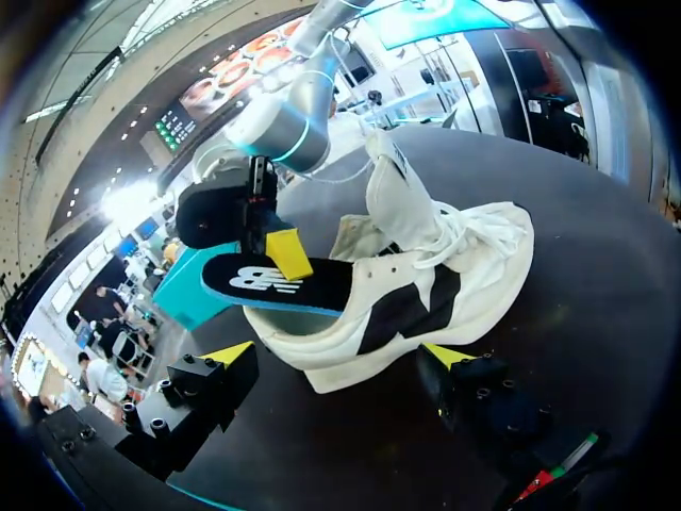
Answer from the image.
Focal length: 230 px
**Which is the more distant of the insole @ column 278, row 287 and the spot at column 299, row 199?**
the spot at column 299, row 199

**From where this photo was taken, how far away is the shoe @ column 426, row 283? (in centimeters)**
roughly 15.1 centimeters

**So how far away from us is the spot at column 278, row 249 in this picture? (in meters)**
roughly 0.161 meters

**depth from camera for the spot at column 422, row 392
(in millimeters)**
roughly 158 millimeters

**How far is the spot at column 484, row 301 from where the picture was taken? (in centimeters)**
roughly 15.1 centimeters

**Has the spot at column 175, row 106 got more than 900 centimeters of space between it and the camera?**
no

